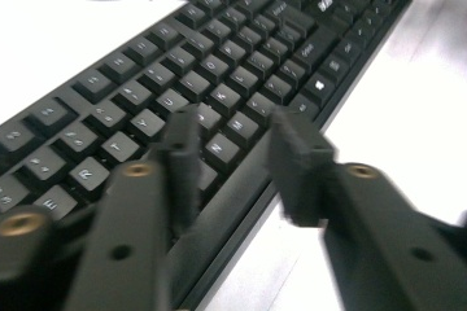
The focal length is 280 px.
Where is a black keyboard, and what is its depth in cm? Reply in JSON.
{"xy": [247, 56], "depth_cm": 18.2}
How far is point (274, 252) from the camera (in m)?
0.139
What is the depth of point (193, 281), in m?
0.115
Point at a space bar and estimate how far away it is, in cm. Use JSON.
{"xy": [193, 253], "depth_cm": 11.9}
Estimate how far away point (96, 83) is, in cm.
15.4
